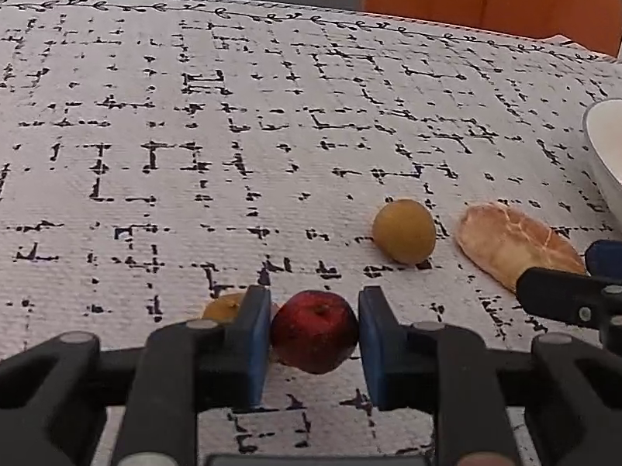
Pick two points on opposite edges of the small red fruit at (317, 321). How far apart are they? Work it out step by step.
Physical size ≈ 1.9 cm
Endpoints: (301, 370), (328, 292)
Apparent size = sqrt((328 - 301)^2 + (370 - 292)^2) = 83 px
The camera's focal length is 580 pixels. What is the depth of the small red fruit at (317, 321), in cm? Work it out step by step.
Depth = focal length * physical size / apparent size = 580 * 1.9 / 83 = 13.3 cm
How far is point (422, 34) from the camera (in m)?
0.482
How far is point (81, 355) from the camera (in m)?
0.086
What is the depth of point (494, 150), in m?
0.331
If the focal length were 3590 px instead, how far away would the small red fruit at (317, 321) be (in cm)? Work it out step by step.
Depth = focal length * physical size / apparent size = 3590 * 1.9 / 83 = 82.2 cm
